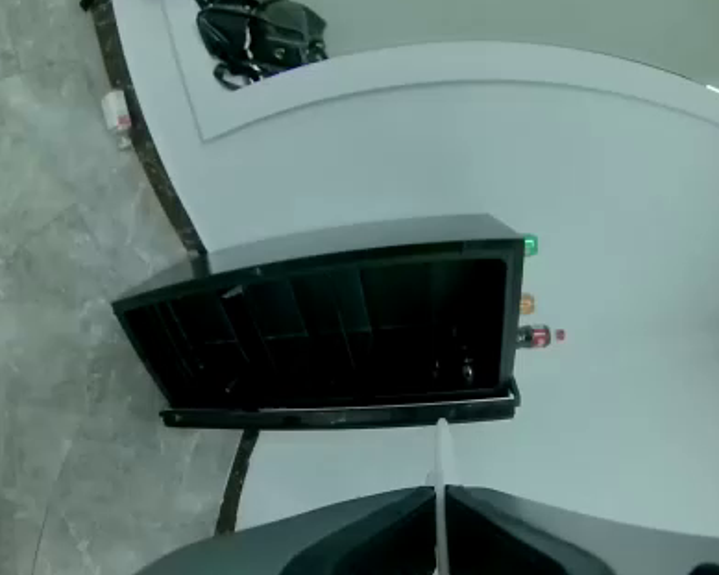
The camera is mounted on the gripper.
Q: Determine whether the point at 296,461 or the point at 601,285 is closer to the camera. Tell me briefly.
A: the point at 601,285
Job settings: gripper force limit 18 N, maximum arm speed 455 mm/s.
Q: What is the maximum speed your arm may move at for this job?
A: My arm may move at up to 455 mm/s.
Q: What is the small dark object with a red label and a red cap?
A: A bottle
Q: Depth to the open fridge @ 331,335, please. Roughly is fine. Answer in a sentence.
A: It's about 1003 mm away.
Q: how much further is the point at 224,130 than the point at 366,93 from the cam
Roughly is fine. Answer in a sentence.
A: I'd say 114 mm.
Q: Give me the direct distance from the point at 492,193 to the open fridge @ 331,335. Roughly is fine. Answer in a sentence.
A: My estimate is 699 mm.
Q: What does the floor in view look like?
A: Grey, marbled tiles
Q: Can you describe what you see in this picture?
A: A sideways view shows a black, open fridge-like cabinet against a pale wall, with a few small bottles standing on top of it, a black bag nearby and your gripper at the bottom edge.
